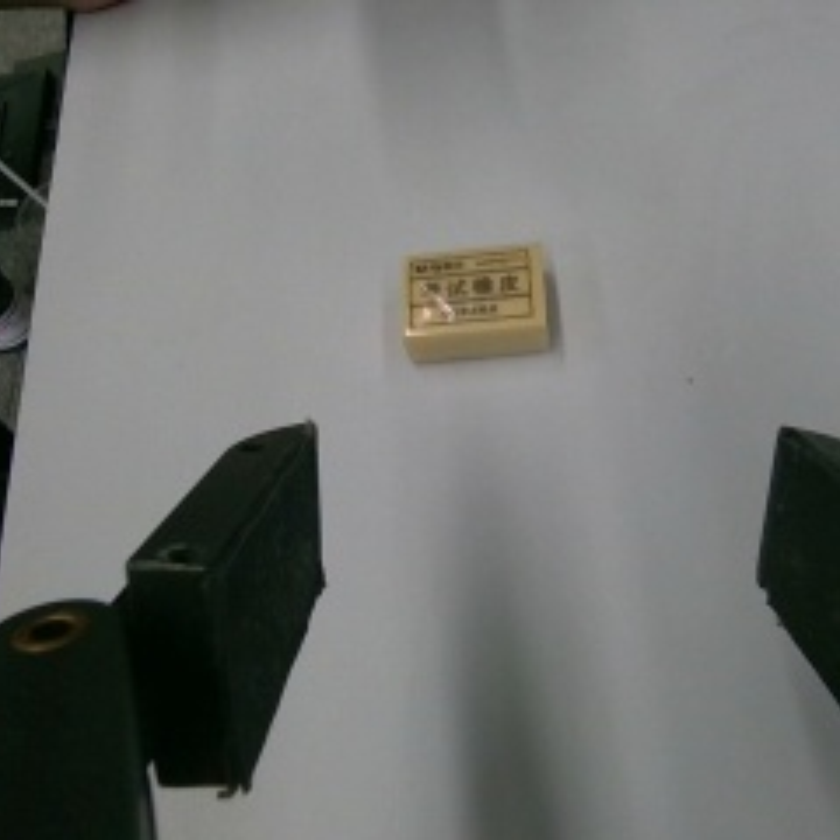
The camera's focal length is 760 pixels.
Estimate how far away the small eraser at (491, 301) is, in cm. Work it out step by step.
Real span ≈ 3.1 cm
Edges: (405, 309), (544, 297)
Span in pixels = sqrt((544 - 405)^2 + (309 - 297)^2) = 140 px
Distance = focal length * real span / span in pixels = 760 * 3.1 / 140 = 16.8 cm
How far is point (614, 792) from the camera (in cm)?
13.9
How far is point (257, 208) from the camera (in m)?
0.204
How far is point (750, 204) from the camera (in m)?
0.185
